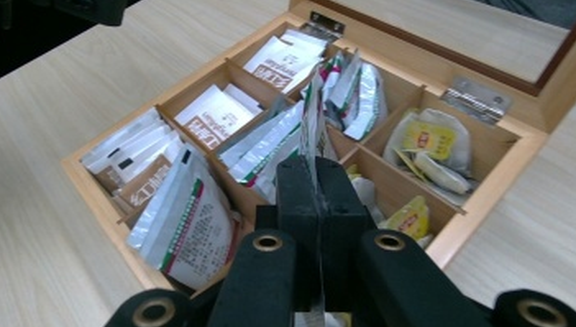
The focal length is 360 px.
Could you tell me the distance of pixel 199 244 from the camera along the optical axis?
214 millimetres

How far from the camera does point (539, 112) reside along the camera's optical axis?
8.66 inches

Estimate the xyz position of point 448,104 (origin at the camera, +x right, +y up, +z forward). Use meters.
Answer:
(0.108, 0.040, 0.242)

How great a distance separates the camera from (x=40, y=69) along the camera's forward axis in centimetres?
44.6

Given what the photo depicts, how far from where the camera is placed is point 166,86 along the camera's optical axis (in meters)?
0.397

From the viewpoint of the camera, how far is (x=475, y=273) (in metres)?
0.248

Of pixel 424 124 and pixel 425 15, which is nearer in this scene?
pixel 424 124

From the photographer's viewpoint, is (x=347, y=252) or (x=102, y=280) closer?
(x=347, y=252)

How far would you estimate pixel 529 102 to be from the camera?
0.222 meters

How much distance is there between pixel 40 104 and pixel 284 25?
306 mm

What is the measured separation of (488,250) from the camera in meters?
0.256

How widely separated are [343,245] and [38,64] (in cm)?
52.7

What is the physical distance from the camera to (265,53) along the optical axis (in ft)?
1.014

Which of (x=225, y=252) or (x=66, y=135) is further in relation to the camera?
(x=66, y=135)

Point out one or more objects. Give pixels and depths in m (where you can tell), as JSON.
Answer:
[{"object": "open wooden tea box", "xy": [104, 189], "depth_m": 0.247}, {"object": "thin silver-and-white foil tea sachet", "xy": [310, 128]}]

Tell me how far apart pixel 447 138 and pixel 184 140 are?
0.186 meters

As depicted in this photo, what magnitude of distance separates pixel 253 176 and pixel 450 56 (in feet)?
0.514

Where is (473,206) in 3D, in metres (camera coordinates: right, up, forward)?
(0.100, -0.023, 0.196)
